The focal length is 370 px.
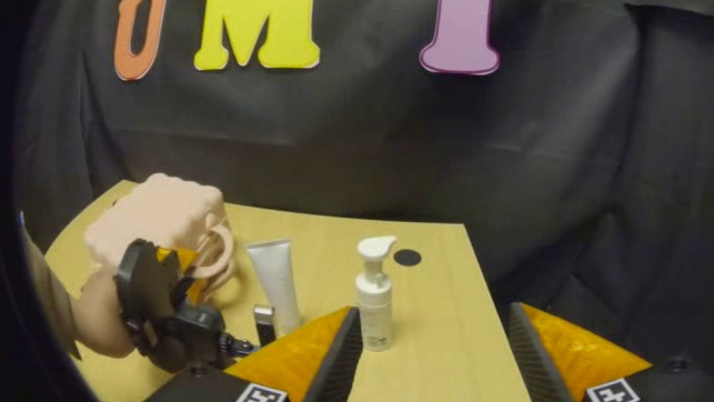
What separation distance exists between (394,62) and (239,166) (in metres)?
0.450

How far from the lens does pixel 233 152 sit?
2.737 feet

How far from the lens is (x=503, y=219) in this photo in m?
0.867

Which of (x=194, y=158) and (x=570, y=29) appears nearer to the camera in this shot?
(x=570, y=29)

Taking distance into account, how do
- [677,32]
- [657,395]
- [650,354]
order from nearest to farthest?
[657,395] < [677,32] < [650,354]

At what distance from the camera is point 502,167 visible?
2.629ft

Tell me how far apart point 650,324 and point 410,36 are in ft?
3.313

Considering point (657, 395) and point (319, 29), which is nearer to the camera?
point (657, 395)

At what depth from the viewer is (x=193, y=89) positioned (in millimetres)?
775

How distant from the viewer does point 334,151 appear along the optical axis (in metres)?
0.807

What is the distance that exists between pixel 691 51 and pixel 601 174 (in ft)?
1.457

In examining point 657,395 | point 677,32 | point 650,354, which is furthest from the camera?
point 650,354

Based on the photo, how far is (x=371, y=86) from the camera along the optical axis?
28.46 inches

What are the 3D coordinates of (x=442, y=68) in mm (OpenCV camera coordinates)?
(169, -312, 693)

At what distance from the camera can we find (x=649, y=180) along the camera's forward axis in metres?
0.692

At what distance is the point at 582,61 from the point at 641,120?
9.39 inches

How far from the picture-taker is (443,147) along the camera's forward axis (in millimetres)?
785

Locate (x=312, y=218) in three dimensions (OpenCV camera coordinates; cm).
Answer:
(-10.9, 4.7, 89.0)

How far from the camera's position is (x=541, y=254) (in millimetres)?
922

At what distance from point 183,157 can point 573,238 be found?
1077 millimetres

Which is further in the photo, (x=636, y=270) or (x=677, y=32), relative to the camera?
(x=636, y=270)

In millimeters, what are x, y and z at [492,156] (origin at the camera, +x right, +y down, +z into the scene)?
(309, -118, 790)

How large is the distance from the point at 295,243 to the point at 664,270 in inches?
35.03
